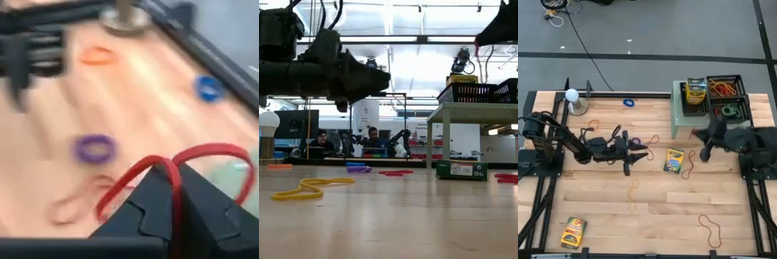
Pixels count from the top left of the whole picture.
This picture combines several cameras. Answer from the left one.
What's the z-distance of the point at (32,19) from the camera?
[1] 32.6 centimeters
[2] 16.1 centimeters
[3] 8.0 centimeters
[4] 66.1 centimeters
[4] 66.1 centimeters
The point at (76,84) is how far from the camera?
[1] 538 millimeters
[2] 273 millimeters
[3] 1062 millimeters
[1] 538 millimeters
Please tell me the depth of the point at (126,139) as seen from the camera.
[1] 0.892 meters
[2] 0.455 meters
[2] 0.455 meters
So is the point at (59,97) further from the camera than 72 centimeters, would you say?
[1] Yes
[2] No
[2] No
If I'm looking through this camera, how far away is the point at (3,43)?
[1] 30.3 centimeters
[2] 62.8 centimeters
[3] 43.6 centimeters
[1] 30.3 centimeters
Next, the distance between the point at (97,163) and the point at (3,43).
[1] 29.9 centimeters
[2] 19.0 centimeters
[2] 19.0 centimeters
